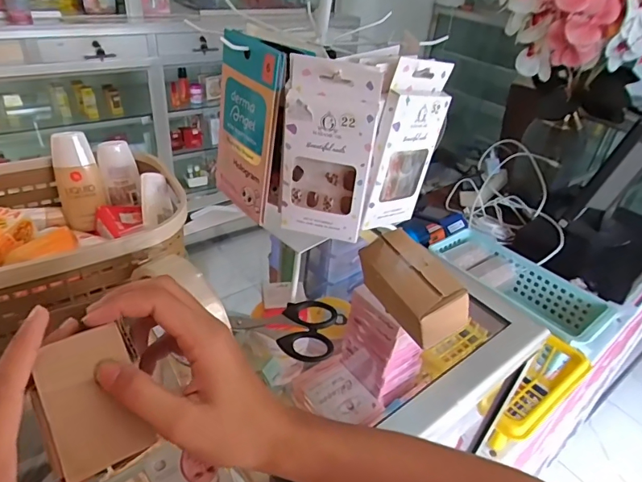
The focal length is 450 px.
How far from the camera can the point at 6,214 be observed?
0.378 m

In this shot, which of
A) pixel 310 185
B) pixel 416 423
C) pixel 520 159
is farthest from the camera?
pixel 520 159

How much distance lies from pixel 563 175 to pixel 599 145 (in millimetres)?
552

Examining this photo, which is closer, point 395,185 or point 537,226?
point 395,185

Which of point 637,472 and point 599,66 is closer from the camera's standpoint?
point 599,66

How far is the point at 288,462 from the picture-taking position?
0.870 ft

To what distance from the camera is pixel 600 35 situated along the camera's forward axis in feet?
3.021

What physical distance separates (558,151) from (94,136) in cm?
177.0

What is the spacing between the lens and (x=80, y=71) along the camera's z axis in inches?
57.73

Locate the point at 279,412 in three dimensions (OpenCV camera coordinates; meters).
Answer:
(-0.025, 0.102, 0.271)

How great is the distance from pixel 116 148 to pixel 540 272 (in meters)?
0.710

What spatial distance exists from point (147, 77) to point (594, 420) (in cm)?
193.6

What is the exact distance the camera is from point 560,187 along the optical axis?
106.3cm

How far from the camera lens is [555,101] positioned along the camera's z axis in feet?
3.372

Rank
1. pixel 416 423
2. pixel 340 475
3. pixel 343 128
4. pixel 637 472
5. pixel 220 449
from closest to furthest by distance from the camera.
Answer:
pixel 220 449, pixel 340 475, pixel 343 128, pixel 416 423, pixel 637 472

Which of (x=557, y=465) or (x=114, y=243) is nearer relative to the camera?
(x=114, y=243)

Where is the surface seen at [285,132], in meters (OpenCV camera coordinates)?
(-0.028, -0.085, 0.354)

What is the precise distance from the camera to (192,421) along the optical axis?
9.42 inches

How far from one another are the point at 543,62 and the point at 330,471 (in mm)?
1038

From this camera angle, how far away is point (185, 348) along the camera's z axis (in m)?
0.250

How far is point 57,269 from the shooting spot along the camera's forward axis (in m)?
0.328

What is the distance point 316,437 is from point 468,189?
37.03 inches

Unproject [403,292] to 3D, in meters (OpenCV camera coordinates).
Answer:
(0.072, 0.045, 0.398)
